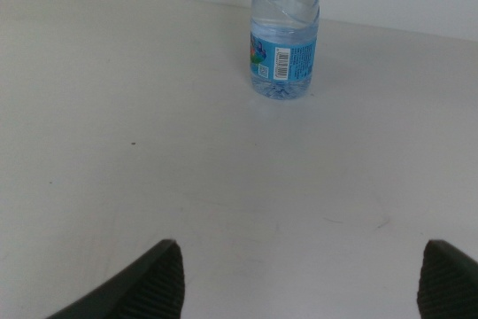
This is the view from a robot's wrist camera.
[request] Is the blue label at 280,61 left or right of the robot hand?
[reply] left
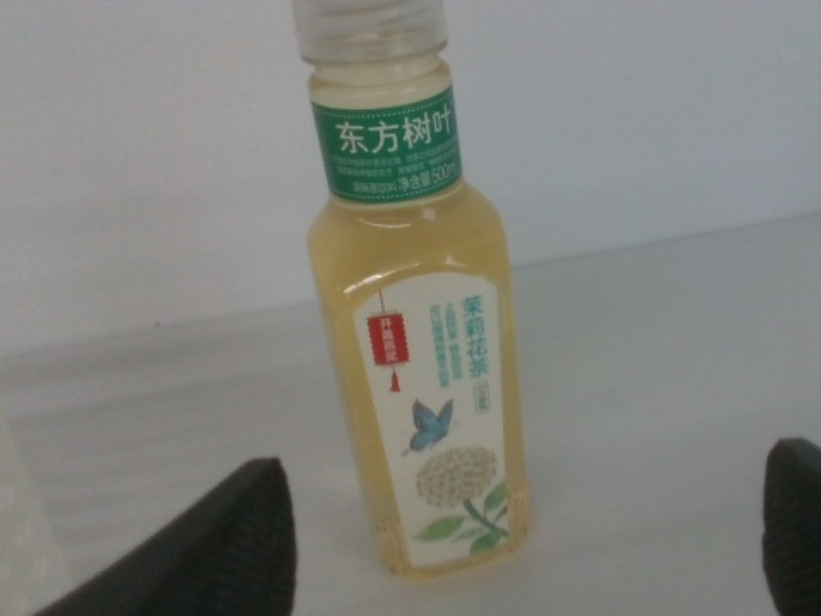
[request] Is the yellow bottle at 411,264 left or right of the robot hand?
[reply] left
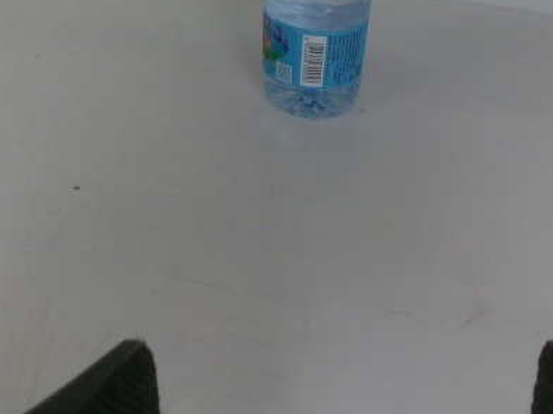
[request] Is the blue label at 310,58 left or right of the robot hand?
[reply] left
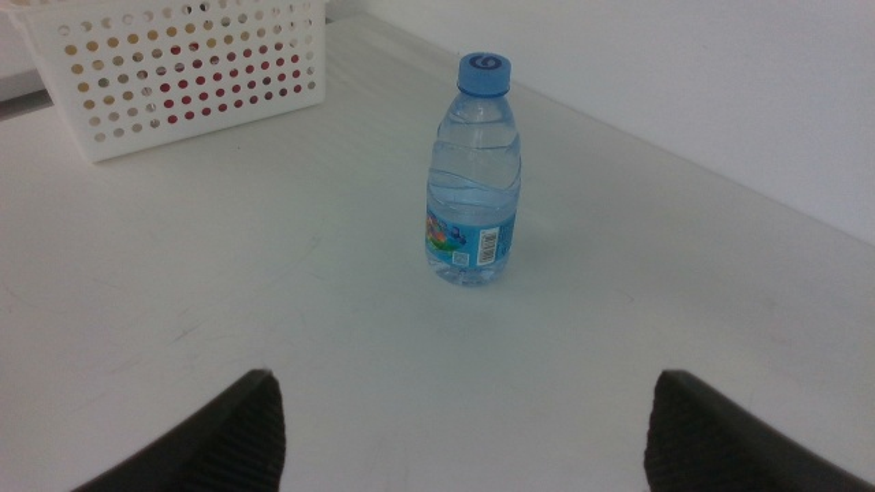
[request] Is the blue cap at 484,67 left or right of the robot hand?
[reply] right
